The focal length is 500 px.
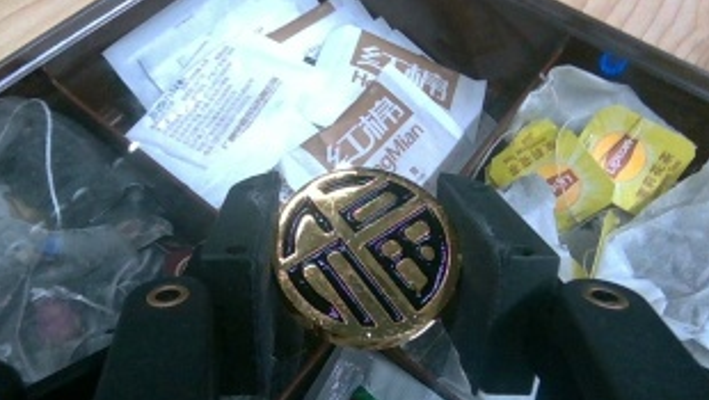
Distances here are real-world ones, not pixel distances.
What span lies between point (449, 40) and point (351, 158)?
0.078 meters

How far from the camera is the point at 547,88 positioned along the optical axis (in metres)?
0.164

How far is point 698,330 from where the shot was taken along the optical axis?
12.8cm

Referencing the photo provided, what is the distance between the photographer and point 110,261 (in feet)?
0.439

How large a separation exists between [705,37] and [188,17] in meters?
0.251

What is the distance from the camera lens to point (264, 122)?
0.169m

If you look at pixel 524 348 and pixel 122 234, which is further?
pixel 122 234

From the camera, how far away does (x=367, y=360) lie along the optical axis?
0.121 m

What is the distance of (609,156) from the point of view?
16.3 cm

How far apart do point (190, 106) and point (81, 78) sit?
1.45 inches

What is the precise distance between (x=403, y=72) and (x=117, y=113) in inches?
4.25

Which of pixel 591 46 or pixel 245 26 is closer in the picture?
pixel 591 46

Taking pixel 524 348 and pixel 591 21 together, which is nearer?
pixel 524 348

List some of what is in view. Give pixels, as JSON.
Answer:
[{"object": "round gold-and-black knob", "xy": [364, 257]}]

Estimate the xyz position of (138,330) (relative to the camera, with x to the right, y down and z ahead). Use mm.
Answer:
(-28, 17, 61)

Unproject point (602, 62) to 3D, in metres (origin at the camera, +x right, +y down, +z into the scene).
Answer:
(0.081, -0.045, 0.169)

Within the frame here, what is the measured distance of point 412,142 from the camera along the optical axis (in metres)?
0.179

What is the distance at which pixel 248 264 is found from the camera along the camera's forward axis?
0.071 m
